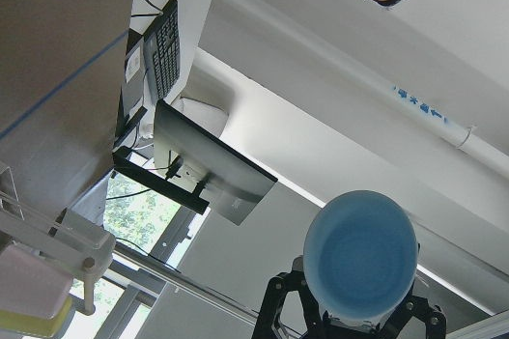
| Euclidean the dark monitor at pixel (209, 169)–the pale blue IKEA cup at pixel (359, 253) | 869 millimetres. |
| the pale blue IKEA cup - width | 74 millimetres. |
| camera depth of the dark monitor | 1120 millimetres. |
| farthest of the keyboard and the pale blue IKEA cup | The keyboard. |
